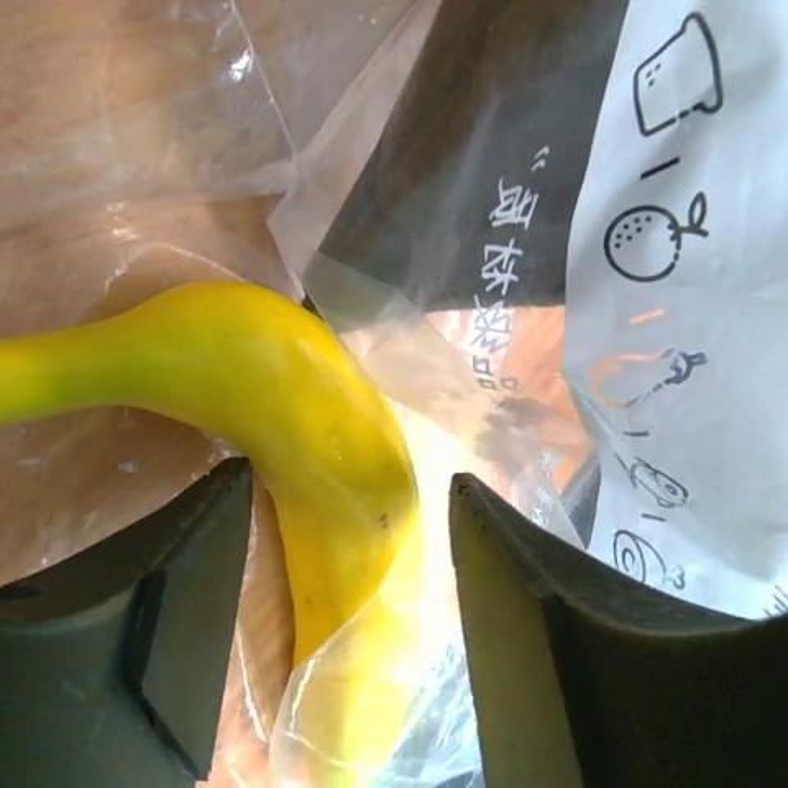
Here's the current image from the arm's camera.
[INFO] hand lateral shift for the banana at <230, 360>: Left: 0.021 meters.
